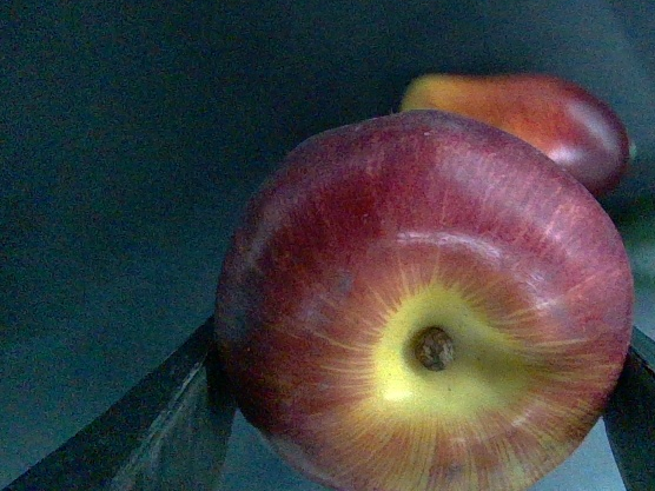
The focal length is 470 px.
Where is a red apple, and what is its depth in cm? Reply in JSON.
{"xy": [425, 291], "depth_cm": 6.8}
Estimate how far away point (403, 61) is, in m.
0.304
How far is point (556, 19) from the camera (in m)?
0.292
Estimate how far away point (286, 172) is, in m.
0.075
